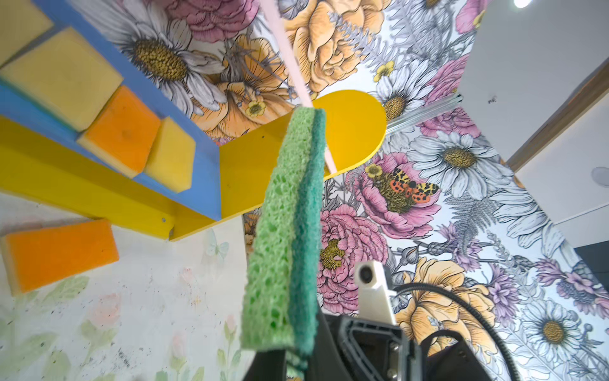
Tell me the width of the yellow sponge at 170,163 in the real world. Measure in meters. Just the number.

0.071

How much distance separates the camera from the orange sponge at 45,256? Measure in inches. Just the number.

11.1

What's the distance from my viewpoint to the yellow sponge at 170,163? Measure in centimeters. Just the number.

34.0

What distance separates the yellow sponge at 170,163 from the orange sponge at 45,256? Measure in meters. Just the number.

0.187

